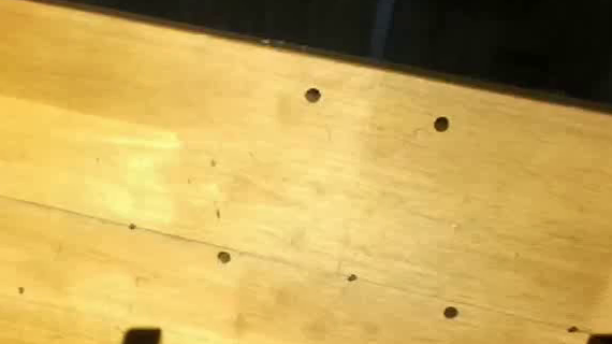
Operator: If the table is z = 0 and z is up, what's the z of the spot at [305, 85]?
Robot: Its height is 0.0 cm.
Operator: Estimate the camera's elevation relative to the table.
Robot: It's 48.0 cm up.
